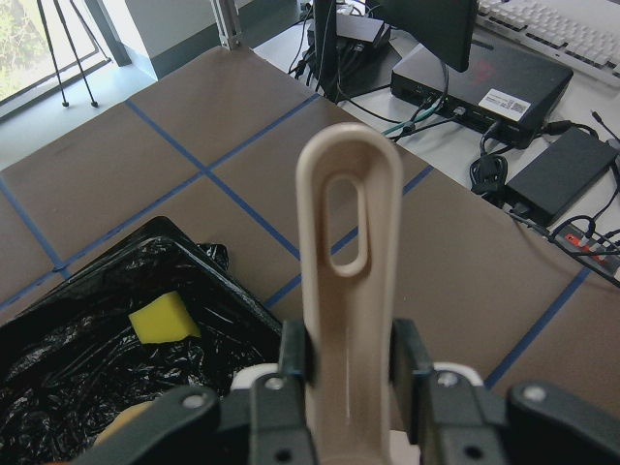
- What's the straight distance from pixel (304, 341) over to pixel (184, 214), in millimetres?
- 529 millimetres
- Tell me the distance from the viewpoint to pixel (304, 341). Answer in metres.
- 0.14 metres
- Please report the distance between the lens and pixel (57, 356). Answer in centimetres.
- 49 centimetres
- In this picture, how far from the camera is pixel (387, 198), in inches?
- 5 inches
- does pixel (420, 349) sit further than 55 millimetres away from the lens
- yes
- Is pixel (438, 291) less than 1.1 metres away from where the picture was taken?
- yes
